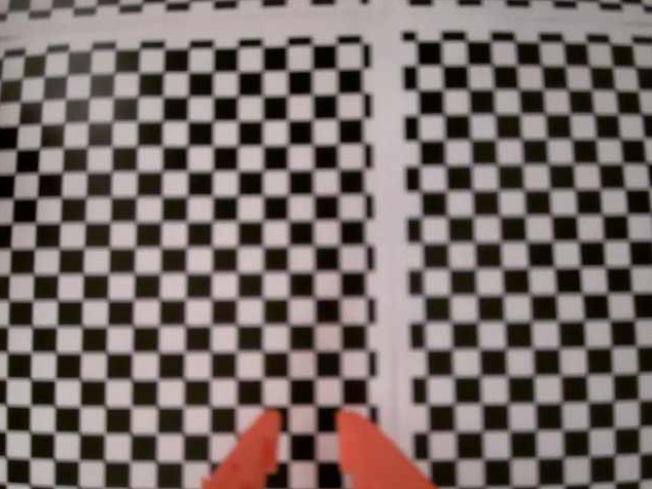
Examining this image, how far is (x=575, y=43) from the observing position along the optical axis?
0.104 m

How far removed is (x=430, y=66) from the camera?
10.4cm

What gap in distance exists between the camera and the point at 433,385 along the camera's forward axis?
0.098 meters

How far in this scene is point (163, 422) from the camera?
9.8 cm

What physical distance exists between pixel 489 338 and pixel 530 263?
0.079 ft

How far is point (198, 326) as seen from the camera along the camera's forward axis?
99 mm

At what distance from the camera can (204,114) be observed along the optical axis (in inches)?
4.03

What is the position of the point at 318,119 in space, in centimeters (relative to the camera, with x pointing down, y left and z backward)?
(-3.6, 0.2, -10.3)

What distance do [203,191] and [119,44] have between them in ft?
0.160

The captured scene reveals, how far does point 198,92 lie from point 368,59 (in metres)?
0.050

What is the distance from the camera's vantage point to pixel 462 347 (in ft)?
0.324

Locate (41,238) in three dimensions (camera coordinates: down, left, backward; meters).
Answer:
(-0.002, 0.080, -0.100)

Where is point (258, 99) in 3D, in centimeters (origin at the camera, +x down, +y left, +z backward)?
(-4.2, 1.9, -10.3)

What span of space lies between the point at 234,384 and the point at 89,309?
46 millimetres

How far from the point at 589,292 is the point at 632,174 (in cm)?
3.6

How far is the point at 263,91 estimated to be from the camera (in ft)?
0.337

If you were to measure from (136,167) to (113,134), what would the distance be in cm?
1.2

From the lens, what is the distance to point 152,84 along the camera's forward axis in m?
0.102
